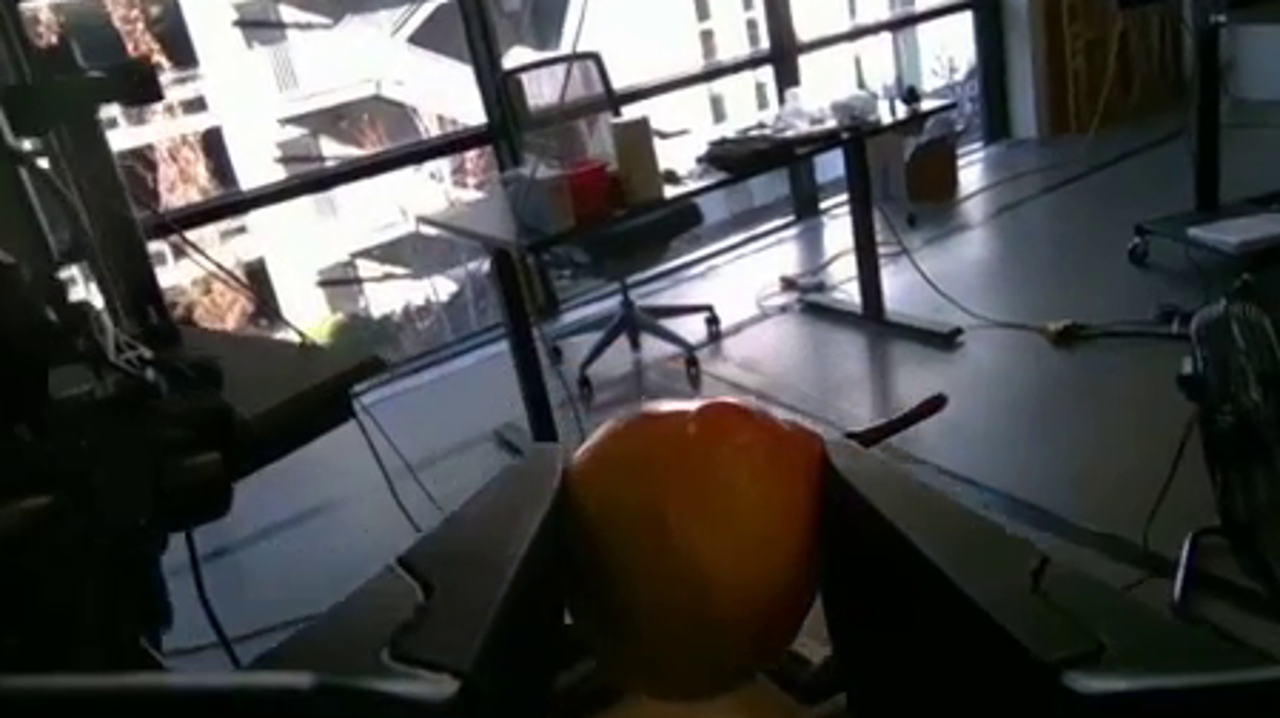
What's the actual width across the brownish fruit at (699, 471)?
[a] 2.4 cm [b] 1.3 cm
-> a
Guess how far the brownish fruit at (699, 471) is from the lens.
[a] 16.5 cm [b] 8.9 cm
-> b
